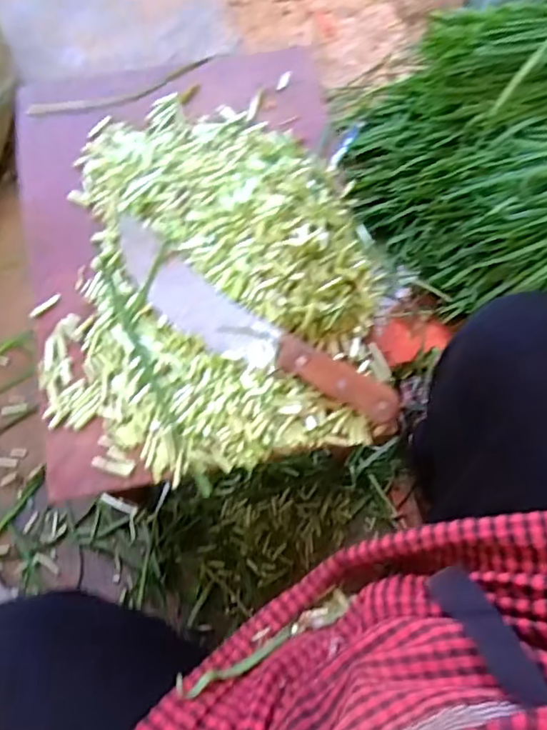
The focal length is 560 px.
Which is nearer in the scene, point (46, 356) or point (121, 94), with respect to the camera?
point (46, 356)

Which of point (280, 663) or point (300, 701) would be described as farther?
point (280, 663)

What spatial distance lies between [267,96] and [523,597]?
20.88 inches

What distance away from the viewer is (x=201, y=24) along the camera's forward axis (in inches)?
38.16

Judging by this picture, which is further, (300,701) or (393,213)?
(393,213)

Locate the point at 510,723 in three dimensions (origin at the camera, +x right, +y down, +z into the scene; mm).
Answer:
(112, 170, 267)

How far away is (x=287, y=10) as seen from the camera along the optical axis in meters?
0.983

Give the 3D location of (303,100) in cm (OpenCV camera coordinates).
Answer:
(3.3, -28.4, 60.4)

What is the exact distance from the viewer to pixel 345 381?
0.490m

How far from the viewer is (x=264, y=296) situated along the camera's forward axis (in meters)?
0.512

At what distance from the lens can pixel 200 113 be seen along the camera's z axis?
0.594 m

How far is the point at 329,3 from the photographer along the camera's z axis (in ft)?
3.225

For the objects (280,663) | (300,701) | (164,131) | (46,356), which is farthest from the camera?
(164,131)

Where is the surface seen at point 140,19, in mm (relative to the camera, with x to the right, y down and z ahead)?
(-228, -590, 963)

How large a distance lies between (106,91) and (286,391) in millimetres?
407

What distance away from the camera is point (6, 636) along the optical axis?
42.0 cm

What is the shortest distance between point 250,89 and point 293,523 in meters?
0.536

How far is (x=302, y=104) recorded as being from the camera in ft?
1.974

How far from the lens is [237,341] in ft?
1.691

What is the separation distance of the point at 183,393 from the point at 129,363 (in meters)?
0.058

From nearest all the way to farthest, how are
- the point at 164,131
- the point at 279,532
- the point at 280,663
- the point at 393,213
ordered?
the point at 280,663, the point at 164,131, the point at 279,532, the point at 393,213

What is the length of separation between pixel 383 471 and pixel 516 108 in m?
0.522

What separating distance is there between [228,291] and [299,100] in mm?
246
